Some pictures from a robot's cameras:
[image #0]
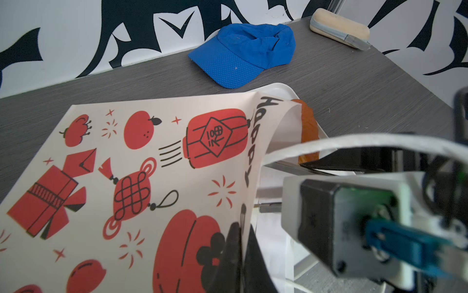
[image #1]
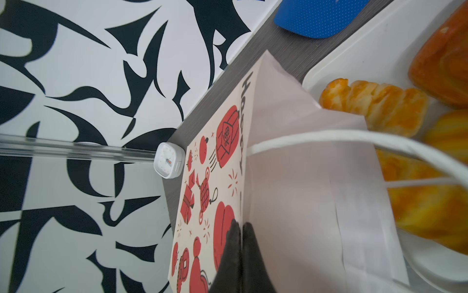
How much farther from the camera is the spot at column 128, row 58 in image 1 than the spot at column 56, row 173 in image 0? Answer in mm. 175 millimeters
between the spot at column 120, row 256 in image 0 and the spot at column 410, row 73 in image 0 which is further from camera the spot at column 410, row 73 in image 0
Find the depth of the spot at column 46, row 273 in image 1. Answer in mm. ~338 millimeters
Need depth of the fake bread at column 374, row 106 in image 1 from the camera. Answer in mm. ~196 millimeters
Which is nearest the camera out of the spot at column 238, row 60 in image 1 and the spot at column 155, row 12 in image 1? the spot at column 155, row 12 in image 1
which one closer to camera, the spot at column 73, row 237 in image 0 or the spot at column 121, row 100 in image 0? the spot at column 73, row 237 in image 0
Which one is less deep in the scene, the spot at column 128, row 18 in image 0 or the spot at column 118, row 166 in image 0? the spot at column 118, row 166 in image 0
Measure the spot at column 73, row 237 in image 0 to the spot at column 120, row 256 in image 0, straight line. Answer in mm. ~58 millimeters
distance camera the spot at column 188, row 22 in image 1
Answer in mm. ~360 millimeters
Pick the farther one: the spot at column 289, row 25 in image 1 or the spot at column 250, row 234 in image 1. the spot at column 289, row 25 in image 1
